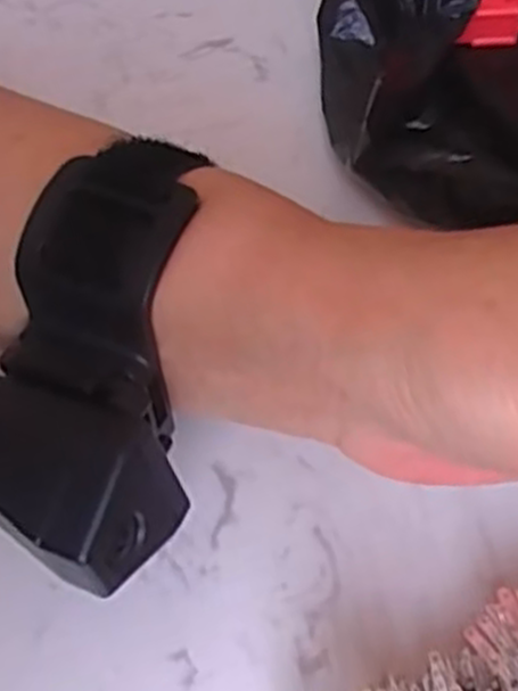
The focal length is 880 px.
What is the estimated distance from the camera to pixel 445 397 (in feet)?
0.534

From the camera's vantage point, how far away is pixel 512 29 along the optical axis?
32.6 centimetres

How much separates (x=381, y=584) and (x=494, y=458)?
0.256 ft

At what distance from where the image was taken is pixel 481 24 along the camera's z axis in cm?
32.2

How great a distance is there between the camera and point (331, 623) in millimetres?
230

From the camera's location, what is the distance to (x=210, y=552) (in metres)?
0.241

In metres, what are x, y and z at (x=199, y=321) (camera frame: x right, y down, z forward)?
(-0.013, -0.006, 0.194)

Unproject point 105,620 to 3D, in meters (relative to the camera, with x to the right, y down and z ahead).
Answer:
(-0.038, 0.066, 0.235)

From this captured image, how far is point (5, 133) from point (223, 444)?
0.104m

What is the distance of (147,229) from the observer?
19.2cm

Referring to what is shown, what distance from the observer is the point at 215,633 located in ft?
0.759

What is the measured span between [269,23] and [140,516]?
22.7cm

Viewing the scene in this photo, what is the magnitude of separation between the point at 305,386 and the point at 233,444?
0.237ft

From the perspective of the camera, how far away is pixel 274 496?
24.7 cm

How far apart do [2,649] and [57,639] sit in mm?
13

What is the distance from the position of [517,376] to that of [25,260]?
11.2cm

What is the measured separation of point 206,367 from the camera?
202 millimetres

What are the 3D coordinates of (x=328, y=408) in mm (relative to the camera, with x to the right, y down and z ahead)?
(15, 12, 189)
